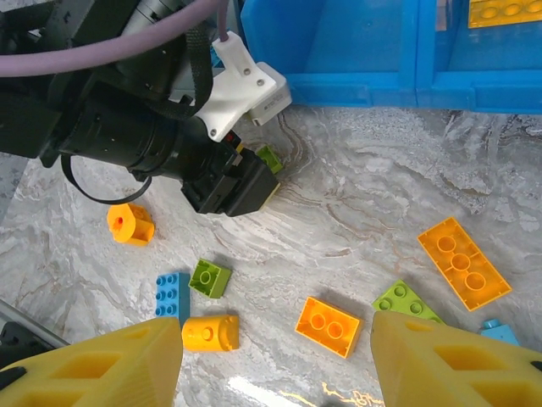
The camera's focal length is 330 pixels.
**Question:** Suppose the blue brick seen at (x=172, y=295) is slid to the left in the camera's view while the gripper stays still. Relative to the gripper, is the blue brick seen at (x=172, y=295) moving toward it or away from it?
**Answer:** Away from it

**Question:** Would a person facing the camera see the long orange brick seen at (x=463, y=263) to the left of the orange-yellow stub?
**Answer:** Yes

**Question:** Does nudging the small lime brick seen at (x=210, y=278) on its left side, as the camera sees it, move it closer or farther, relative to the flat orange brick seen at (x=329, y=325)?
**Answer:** Closer

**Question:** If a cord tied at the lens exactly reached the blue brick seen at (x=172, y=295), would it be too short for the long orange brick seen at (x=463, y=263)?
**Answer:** No

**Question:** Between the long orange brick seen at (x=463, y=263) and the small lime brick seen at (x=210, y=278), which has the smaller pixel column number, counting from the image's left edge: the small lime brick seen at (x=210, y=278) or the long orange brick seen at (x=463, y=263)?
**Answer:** The small lime brick

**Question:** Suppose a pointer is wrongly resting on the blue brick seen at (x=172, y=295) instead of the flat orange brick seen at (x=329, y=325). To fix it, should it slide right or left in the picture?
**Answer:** Right

